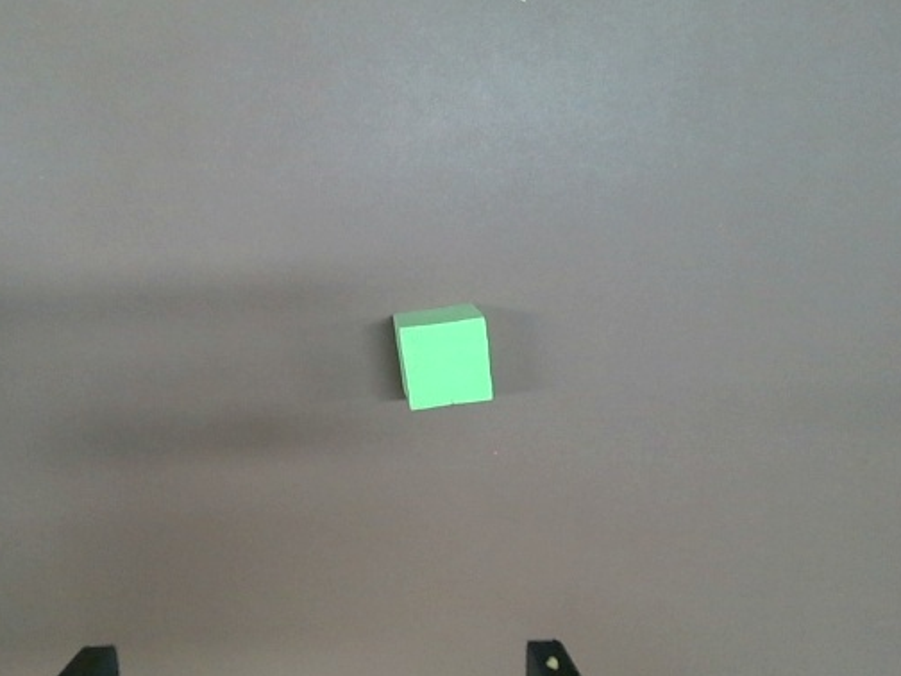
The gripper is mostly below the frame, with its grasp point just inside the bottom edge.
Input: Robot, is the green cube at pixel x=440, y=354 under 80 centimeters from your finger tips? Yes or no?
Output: Yes.
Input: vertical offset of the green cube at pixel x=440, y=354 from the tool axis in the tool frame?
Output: Up by 5.4 centimeters.
